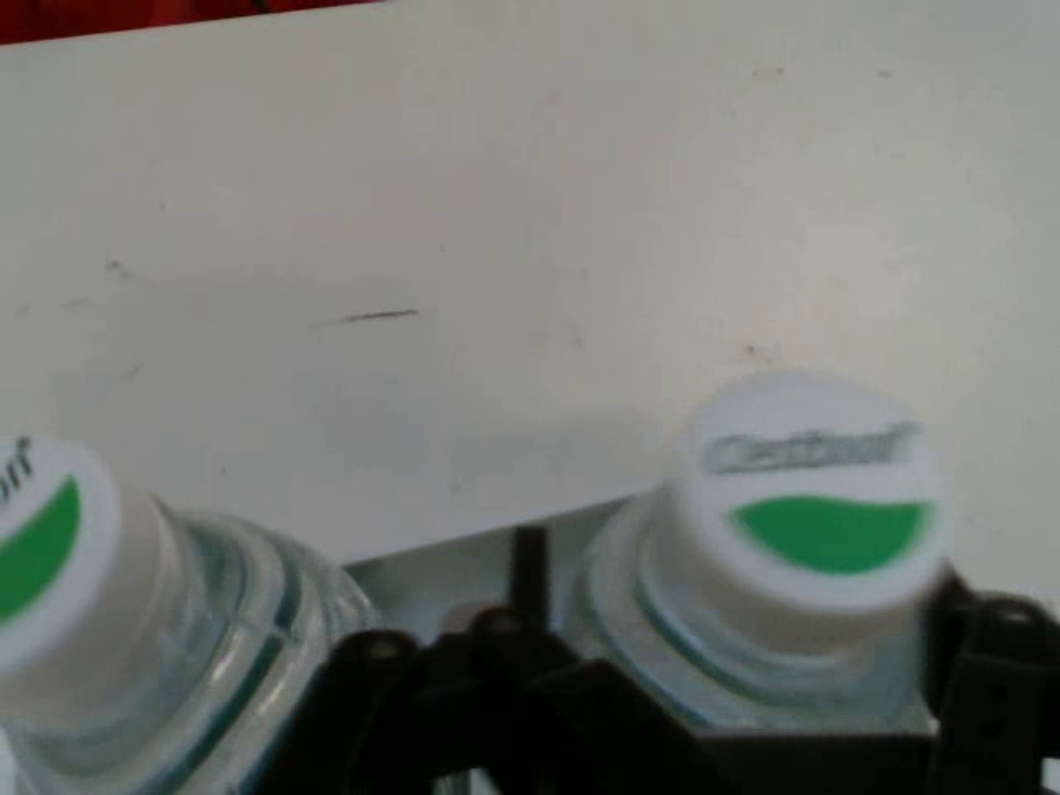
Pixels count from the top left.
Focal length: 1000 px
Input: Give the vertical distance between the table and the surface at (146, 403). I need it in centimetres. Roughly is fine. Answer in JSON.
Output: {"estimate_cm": 0}
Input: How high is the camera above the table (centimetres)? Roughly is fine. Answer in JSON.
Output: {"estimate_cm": 30}
